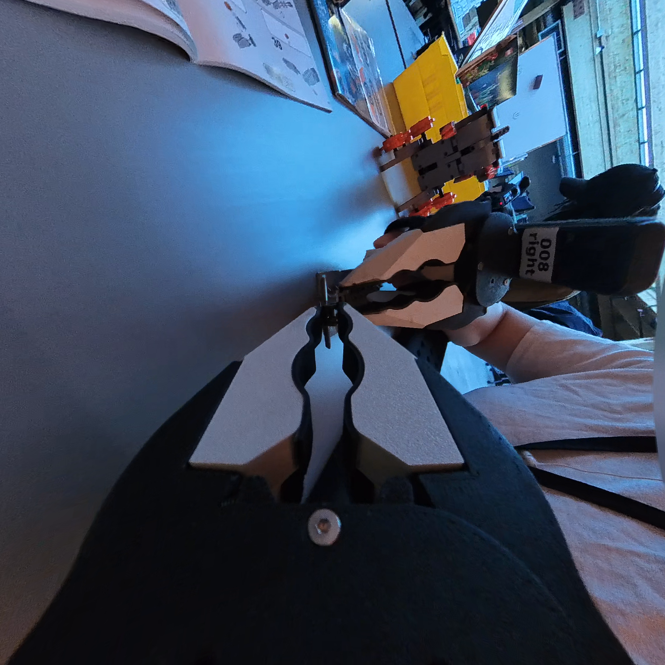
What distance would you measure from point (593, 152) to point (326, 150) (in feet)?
22.988

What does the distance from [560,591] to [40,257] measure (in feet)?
0.556

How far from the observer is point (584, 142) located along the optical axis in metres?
4.813

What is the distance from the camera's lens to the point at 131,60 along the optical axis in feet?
0.463

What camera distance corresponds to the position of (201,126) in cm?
16.9

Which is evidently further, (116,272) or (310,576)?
(116,272)

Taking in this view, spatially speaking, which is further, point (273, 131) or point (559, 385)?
point (559, 385)

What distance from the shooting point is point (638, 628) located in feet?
0.615

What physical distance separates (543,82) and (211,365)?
4302 mm

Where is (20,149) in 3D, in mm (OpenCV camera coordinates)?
(-115, -67, 103)

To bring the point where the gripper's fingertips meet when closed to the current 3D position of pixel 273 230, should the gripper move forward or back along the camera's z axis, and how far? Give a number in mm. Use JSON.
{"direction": "forward", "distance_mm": 52}

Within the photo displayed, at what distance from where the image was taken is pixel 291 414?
0.076 metres

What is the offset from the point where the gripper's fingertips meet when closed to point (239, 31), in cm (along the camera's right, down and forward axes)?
(-6.6, -20.1, 4.7)

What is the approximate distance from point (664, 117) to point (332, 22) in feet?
21.475

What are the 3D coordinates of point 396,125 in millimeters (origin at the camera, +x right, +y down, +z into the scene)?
(122, -393, 529)

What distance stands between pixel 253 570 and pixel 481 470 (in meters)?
0.050

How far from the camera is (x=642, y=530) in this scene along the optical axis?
225 millimetres

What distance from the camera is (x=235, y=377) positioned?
8.9 centimetres

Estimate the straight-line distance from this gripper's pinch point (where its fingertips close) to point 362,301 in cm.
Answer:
3.7

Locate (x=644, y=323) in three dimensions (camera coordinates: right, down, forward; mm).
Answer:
(5510, -162, 4935)

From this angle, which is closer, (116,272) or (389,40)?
(116,272)

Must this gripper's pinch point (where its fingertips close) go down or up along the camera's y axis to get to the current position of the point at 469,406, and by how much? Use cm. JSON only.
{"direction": "down", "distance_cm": 3.5}

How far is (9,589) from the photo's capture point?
0.276 feet

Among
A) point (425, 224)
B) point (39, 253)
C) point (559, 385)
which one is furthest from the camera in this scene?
point (559, 385)

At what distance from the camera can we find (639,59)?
4.202 meters

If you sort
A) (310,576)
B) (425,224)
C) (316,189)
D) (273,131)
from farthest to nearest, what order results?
(316,189)
(273,131)
(425,224)
(310,576)

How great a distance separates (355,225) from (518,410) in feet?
0.997
